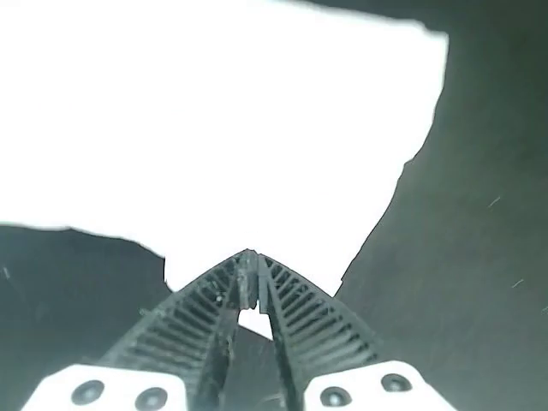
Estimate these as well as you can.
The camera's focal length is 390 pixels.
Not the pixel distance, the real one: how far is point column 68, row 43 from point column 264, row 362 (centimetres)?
23.6
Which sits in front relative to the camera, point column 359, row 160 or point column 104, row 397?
point column 104, row 397
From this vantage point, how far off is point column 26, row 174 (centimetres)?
23.8
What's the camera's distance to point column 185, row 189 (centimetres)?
24.5
